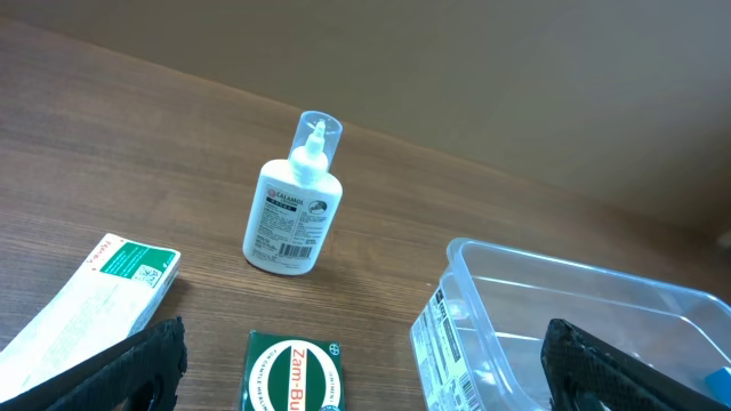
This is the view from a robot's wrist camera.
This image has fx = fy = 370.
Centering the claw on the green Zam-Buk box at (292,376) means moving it 4.4 cm left and 11.7 cm down.
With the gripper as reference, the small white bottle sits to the left.
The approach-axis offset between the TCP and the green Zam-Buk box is 8.4 cm.
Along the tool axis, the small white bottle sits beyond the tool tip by 17.0 cm.
